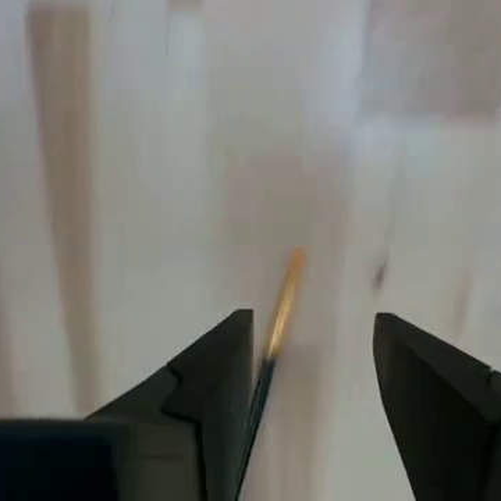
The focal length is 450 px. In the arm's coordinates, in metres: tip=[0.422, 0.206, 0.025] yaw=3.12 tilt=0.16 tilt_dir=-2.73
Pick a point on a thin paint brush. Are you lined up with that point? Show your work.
Thin paint brush: at (295, 266)
Spot straight below the gripper: (290, 279)
Offset right in the picture ≈ 0.002 m
Offset up in the picture ≈ 0.004 m
Picture right, in the arm's axes = (cos(yaw), sin(yaw)) = (cos(3.12), sin(3.12)) = (-1.000, 0.022)
Picture up, in the arm's axes = (-sin(yaw), cos(yaw)) = (-0.022, -1.000)
Move = offset right × picture right + offset up × picture up = 0.002 × (-1.000, 0.022) + 0.004 × (-0.022, -1.000) = (-0.002, -0.004) m
Target = tip + move = (0.422, 0.206) + (-0.002, -0.004) = (0.420, 0.202) m
Length of the move = √((-0.002)² + (-0.004)²) = 0.004 m
Lined up (within 0.02 m)? 0.004 < 0.02, so yes
